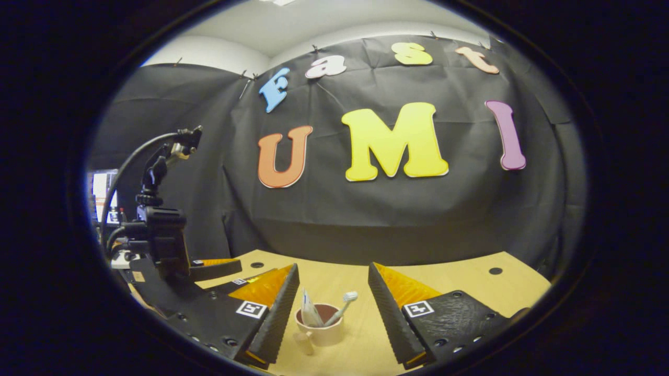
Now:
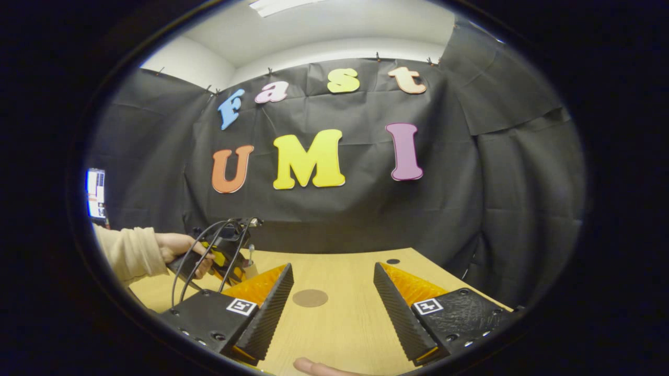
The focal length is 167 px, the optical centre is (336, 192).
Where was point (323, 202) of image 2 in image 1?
[419, 199]
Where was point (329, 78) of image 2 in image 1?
[393, 50]
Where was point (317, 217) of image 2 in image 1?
[414, 220]
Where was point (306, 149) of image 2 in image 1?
[390, 126]
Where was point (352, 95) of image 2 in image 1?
[428, 68]
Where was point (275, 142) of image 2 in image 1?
[343, 118]
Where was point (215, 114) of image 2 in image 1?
[256, 97]
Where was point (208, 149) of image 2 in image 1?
[252, 136]
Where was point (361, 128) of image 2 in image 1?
[454, 103]
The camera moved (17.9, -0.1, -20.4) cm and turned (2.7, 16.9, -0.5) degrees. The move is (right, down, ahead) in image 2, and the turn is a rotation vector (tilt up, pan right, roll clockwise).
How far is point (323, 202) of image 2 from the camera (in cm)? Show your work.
Match in image 1: (419, 199)
Lens distortion: too large to triangulate
Estimated depth ≈ 73.3 cm
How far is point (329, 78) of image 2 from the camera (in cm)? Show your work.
Match in image 1: (393, 50)
Lens distortion: too large to triangulate
Estimated depth ≈ 83.1 cm
